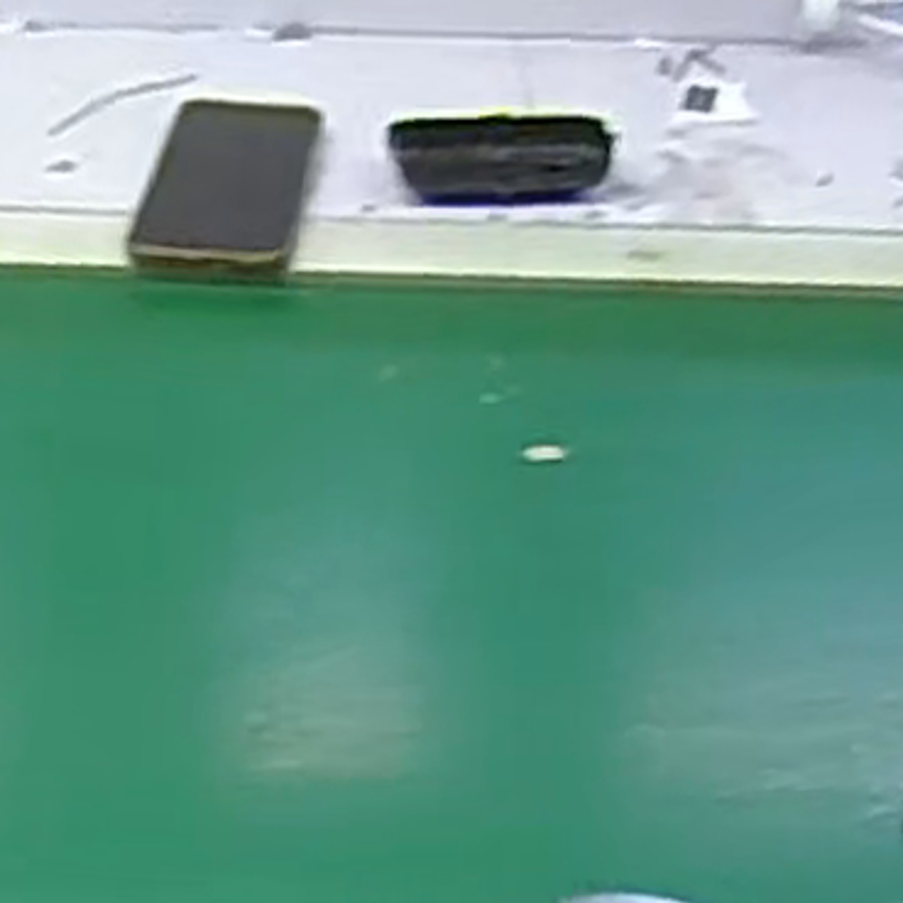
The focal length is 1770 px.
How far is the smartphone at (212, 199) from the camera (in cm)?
87.0
